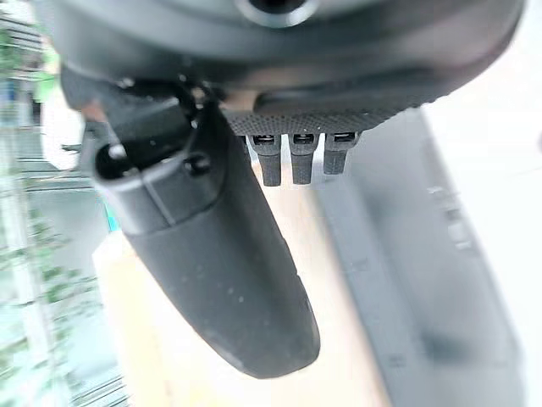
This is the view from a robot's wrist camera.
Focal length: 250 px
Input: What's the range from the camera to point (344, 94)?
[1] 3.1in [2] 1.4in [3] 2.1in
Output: 3
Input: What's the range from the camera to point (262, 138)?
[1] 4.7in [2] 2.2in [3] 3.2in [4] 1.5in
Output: 1
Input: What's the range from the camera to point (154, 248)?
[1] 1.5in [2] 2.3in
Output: 2
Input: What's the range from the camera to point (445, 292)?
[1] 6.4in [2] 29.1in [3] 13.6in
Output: 3
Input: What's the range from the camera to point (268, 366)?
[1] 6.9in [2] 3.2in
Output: 2
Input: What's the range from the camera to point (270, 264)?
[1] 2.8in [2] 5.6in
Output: 1
